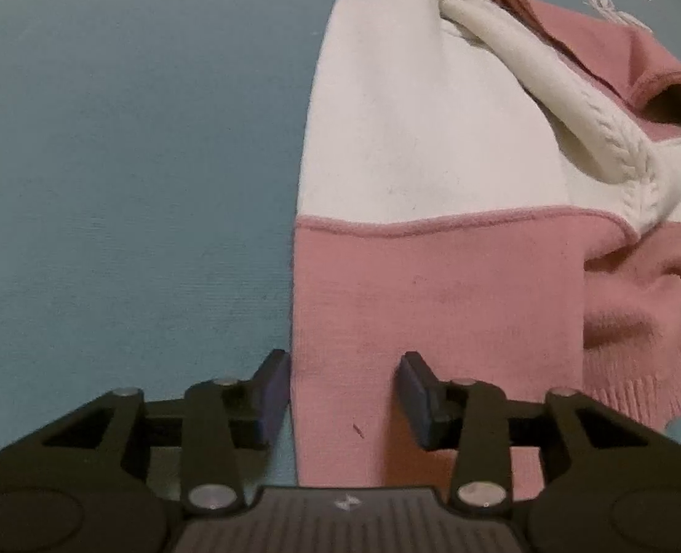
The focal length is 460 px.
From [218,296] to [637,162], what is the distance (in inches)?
8.53

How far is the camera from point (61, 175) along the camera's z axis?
0.548 ft

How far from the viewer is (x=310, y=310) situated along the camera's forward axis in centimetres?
16.5

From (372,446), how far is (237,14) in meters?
0.24

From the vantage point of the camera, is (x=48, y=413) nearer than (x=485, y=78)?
Yes

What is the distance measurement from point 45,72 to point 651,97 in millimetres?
416

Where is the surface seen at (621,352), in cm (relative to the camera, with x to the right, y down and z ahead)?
(11.5, 3.3, 16.0)

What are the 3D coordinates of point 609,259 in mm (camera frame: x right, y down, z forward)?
(137, -7, 205)

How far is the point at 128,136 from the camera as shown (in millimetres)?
183

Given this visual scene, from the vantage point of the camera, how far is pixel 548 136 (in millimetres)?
210

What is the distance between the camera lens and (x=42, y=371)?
13.4 cm

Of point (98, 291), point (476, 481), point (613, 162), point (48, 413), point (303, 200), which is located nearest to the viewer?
point (476, 481)

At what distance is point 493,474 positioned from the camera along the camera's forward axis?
0.215 feet

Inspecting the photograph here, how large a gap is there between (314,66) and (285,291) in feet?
0.43

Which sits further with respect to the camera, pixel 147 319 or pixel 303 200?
pixel 303 200

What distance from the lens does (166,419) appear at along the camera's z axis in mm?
89

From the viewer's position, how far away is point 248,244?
17.4cm

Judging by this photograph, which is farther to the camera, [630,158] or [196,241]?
[630,158]

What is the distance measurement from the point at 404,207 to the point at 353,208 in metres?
0.02

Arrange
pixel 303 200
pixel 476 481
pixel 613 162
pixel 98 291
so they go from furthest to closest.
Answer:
pixel 613 162, pixel 303 200, pixel 98 291, pixel 476 481

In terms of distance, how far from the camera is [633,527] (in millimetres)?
49

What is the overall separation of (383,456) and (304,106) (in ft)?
0.53

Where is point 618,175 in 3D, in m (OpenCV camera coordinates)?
(0.153, -0.054, 0.213)
